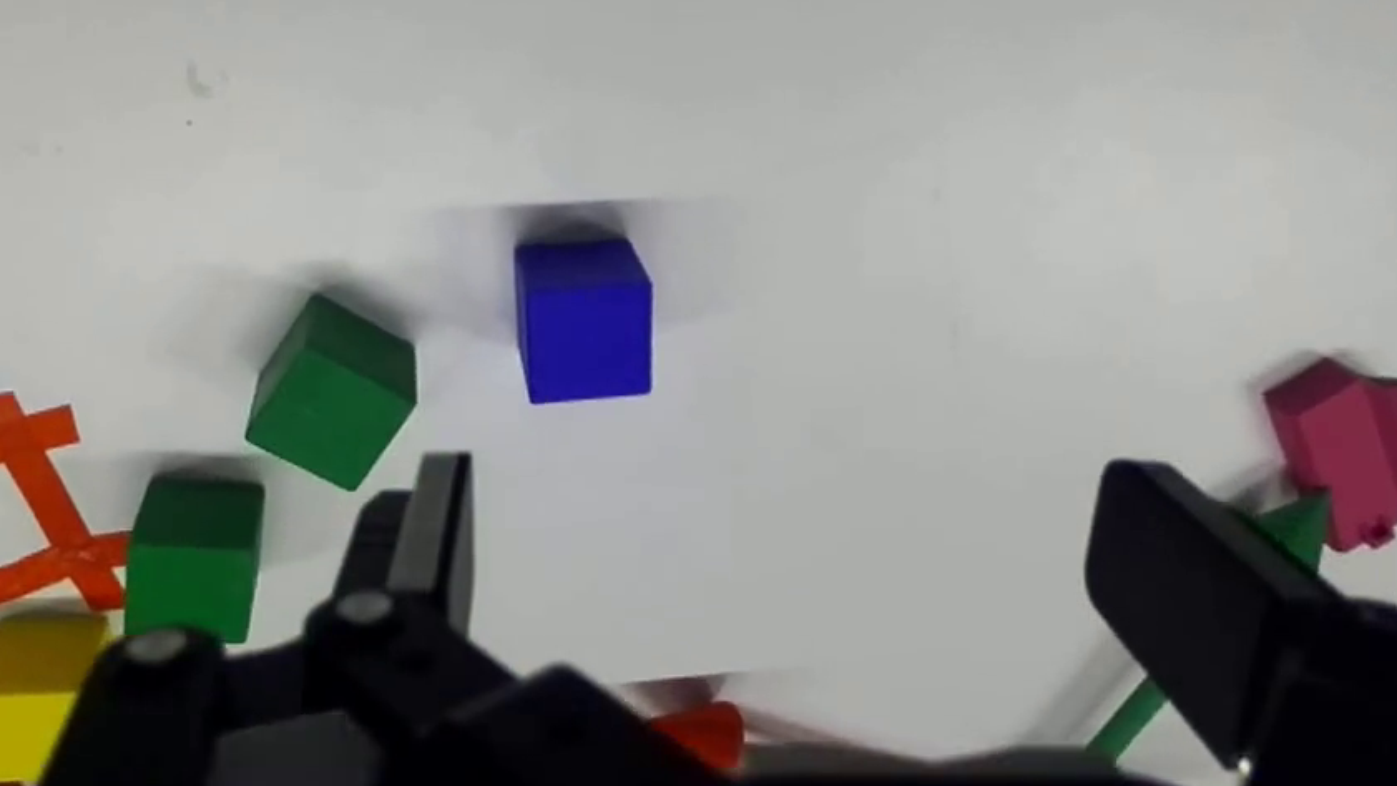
Sweeping your eyes left to right across the picture, which one do you see second, the yellow cube @ (39, 697) or the blue cube @ (585, 323)?
the blue cube

To shift a zoomed-in viewing window from the blue cube @ (585, 323) over to the yellow cube @ (39, 697), would the window move right or left?
left

